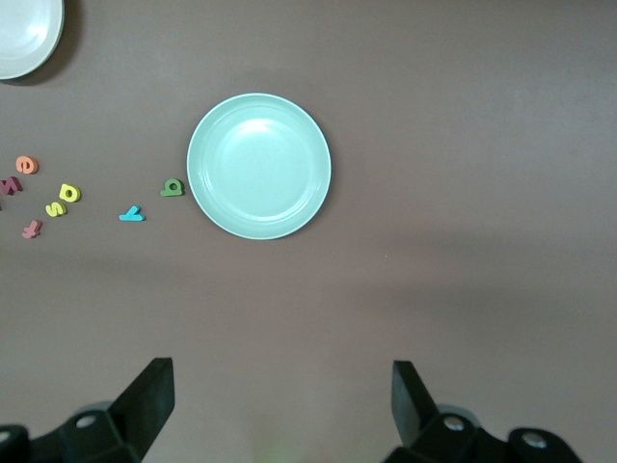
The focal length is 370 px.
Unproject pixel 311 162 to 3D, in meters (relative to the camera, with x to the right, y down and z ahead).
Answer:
(0.001, -0.099, 0.525)

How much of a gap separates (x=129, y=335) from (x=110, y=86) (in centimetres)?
38.5

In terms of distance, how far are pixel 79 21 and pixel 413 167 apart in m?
0.497

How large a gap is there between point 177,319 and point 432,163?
46.0 centimetres

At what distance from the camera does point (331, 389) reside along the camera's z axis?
2.032 ft

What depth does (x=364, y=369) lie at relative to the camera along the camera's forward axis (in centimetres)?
60.9

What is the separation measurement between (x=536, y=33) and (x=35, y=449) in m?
0.623

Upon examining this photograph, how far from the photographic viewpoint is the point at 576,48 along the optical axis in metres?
0.488

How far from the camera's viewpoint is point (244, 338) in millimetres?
603

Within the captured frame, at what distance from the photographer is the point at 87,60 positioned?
51.0 centimetres

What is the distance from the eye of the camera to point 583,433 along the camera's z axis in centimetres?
62.2

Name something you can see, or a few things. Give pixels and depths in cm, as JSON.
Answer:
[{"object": "green plate", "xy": [257, 164], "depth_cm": 53.3}]

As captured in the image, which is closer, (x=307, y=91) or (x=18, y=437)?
(x=18, y=437)

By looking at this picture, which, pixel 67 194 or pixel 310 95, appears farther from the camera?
pixel 67 194

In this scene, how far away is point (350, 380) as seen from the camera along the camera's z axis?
0.614m

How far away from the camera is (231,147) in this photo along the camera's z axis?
528 mm

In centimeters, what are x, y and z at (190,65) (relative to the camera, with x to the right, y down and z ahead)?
(-16.5, -23.0, 50.8)

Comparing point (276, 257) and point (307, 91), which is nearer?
point (307, 91)
